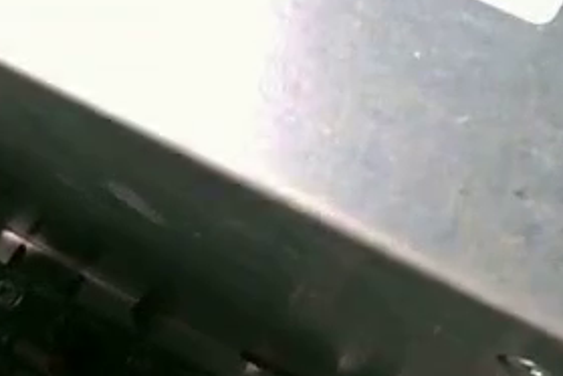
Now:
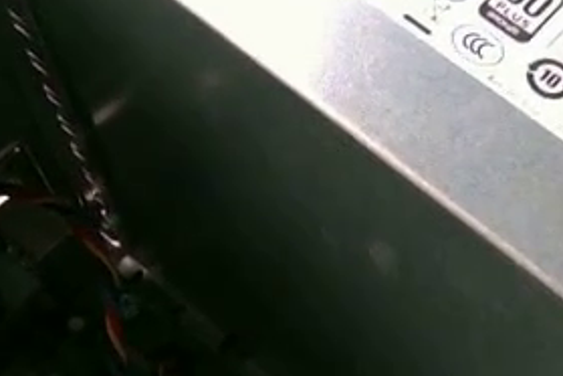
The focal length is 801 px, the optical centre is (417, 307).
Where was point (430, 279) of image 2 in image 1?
[203, 225]
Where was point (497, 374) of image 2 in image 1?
[369, 336]
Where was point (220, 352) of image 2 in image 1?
[133, 321]
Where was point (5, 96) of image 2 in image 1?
out of view
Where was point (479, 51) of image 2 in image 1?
out of view
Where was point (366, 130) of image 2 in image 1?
out of view
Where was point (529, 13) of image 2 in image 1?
out of view
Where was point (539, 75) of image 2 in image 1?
out of view
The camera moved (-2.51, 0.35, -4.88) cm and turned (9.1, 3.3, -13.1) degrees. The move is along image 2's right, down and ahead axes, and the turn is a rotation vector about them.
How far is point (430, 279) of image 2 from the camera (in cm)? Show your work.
Match in image 1: (203, 225)
Lens distortion: small
Corrected for the turn = (203, 225) rotated by (-9.1, -3.3, 13.1) degrees = (165, 299)
Disparity in x = 165 - 430 = -265 px
Pixels from centre = 165 - 417 = -252 px
Depth = (focal length · move right - pixels from centre · move ahead) / disparity = (801 · (-2.51) - (-252) · (-4.88)) / (-265) = (-2010.51 - 1229.76) / (-265) = -3240.27 / (-265) = 12.2 cm
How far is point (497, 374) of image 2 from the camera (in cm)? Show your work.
Match in image 1: (369, 336)
Lens distortion: small
Corrected for the turn = (369, 336) rotated by (-9.1, -3.3, 13.1) degrees = (301, 447)
Disparity in x = 301 - 497 = -196 px
Pixels from centre = 301 - 417 = -116 px
Depth = (focal length · move right - pixels from centre · move ahead) / disparity = (801 · (-2.51) - (-116) · (-4.88)) / (-196) = (-2010.51 - 566.08) / (-196) = -2576.59 / (-196) = 13.1 cm
